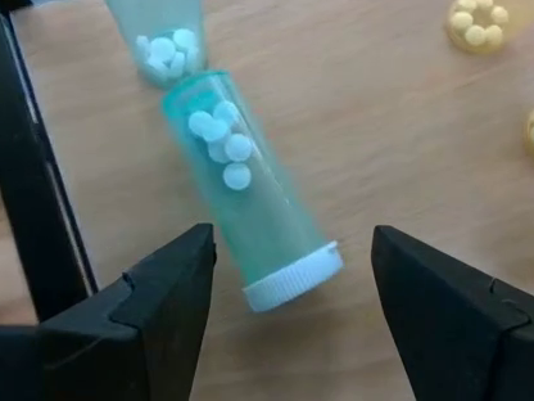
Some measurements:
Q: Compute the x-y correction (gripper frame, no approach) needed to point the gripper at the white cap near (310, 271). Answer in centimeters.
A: right: 0.1, down: 0.1
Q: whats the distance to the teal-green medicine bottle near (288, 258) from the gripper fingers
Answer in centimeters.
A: 0.7
